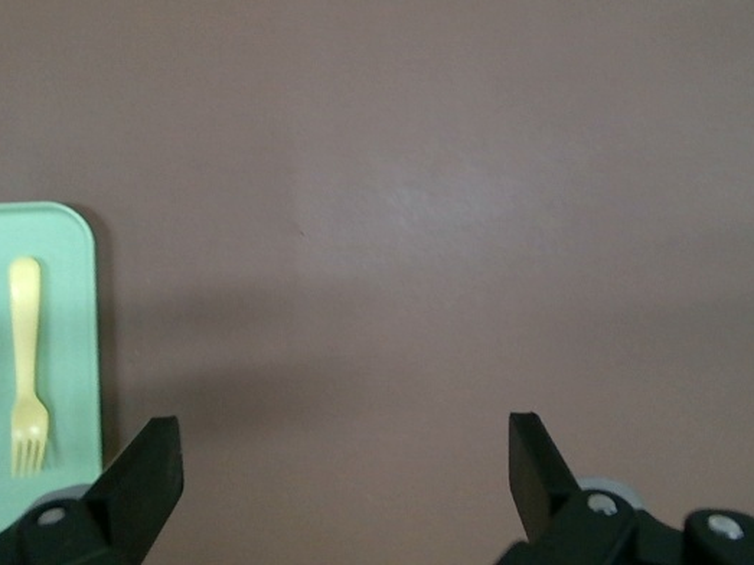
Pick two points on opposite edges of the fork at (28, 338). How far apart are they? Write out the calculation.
True size ≈ 16.1 cm
Opposite edges: (27, 257), (30, 474)
Size in the image = √((30 − 27)² + (474 − 257)²) = 217 px
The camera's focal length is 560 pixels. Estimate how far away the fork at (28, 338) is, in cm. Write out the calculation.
Depth = focal length × true size / size in the image = 560 × 16.1 / 217 = 41.5 cm
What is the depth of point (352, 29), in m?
0.46
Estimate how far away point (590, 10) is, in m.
0.48
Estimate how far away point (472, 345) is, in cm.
45.5
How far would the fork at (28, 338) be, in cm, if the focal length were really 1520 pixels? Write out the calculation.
Depth = focal length × true size / size in the image = 1520 × 16.1 / 217 = 112.8 cm
